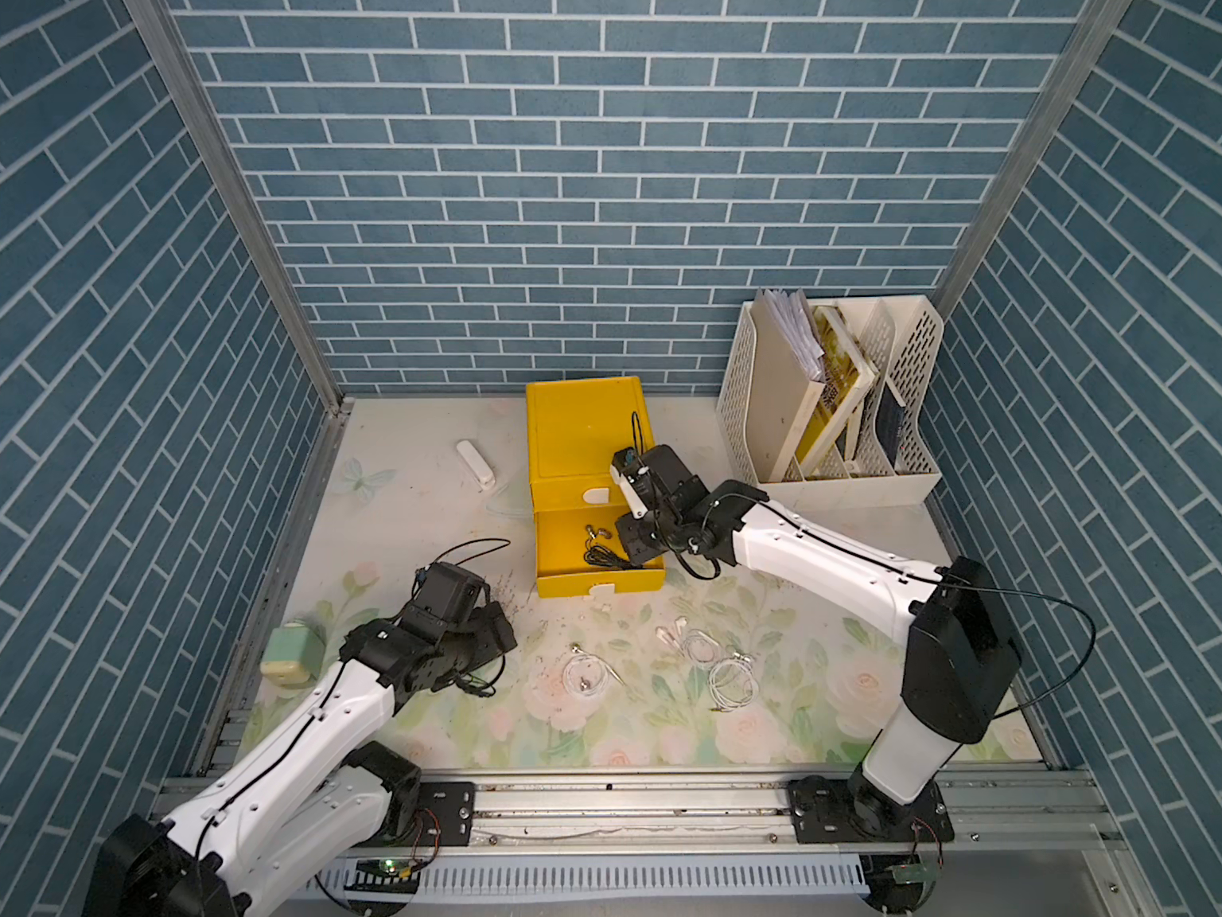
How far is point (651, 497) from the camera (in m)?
0.677
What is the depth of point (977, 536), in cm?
101.1
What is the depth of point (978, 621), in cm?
49.8
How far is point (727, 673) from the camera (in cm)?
86.3
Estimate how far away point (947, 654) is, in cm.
44.5
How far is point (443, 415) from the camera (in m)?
1.222
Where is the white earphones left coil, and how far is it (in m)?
(584, 673), 0.869 m
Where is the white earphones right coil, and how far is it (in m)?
(732, 683), 0.856 m
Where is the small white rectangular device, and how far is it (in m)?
(480, 466), 1.084 m
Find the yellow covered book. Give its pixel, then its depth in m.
(847, 379), 0.917 m
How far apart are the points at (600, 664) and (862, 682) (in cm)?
38.7
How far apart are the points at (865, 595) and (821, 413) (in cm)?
54.4
